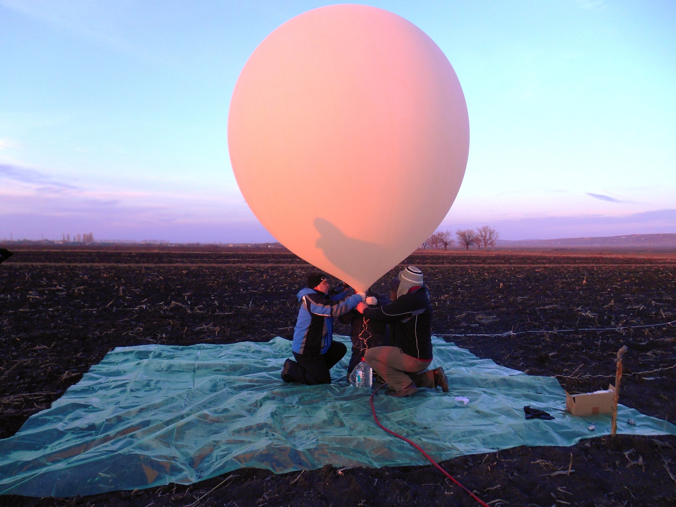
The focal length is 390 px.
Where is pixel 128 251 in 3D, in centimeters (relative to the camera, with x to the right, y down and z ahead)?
(-2453, -21, 4594)

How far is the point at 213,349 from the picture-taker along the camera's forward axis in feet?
19.6

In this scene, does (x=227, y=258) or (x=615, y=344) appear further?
(x=227, y=258)

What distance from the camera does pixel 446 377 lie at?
456 centimetres

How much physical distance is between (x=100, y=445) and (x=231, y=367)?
2.05m

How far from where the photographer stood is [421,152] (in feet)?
12.3

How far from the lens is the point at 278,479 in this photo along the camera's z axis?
9.23 ft

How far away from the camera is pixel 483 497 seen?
2.65 metres

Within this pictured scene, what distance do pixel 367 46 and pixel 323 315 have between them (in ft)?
9.06

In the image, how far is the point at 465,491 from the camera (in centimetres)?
270

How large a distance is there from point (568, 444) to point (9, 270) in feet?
73.1

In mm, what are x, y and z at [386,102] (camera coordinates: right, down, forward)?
(443, -1375, 3561)

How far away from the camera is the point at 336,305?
4297 millimetres

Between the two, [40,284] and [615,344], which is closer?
[615,344]

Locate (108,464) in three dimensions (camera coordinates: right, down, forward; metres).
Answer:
(-1.68, 1.55, 2.87)

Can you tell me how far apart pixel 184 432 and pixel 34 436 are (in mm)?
1229

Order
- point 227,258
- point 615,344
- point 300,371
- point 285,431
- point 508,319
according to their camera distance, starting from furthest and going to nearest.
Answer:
point 227,258 → point 508,319 → point 615,344 → point 300,371 → point 285,431

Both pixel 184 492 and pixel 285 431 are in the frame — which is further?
pixel 285 431

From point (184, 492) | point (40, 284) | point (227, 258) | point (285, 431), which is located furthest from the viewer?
point (227, 258)

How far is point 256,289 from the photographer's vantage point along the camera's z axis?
12.9 m

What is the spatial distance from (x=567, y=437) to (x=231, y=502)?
110 inches

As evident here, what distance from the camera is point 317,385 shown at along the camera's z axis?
15.0 feet

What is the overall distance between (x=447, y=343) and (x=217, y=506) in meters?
4.69
